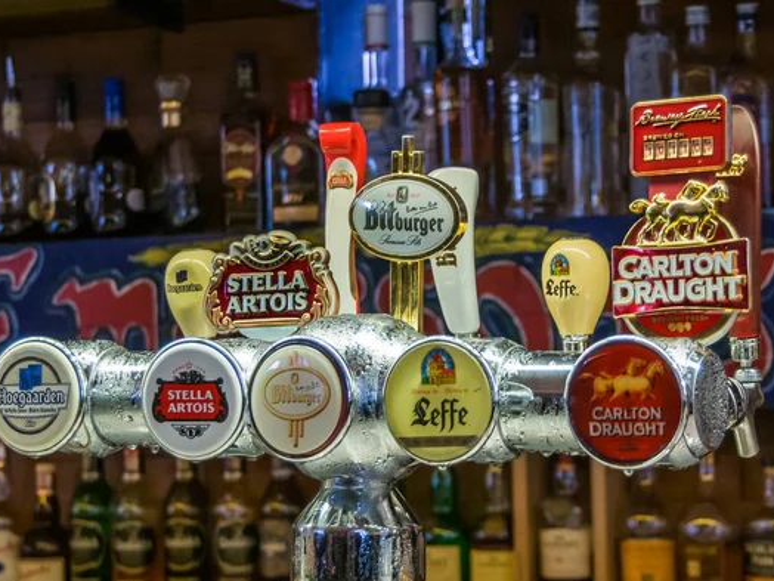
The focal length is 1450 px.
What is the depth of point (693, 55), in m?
2.123
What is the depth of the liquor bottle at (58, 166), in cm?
247.9
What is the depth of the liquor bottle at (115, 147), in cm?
244.7
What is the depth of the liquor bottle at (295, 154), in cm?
226.8
